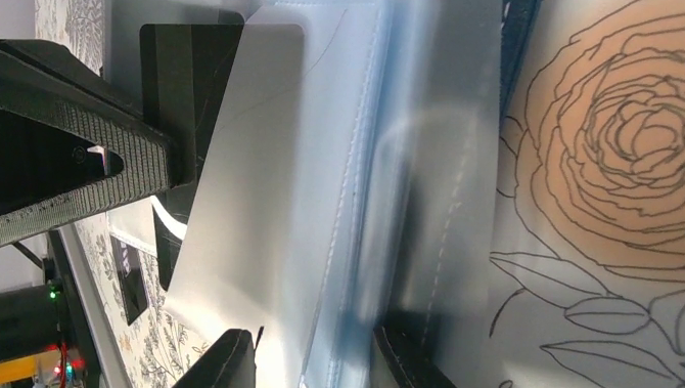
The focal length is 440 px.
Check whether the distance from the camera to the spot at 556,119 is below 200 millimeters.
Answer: yes
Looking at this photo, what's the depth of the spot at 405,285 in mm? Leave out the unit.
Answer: 88
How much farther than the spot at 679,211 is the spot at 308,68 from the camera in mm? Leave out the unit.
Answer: 31
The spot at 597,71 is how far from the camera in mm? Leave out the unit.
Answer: 66
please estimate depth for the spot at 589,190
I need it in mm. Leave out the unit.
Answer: 68
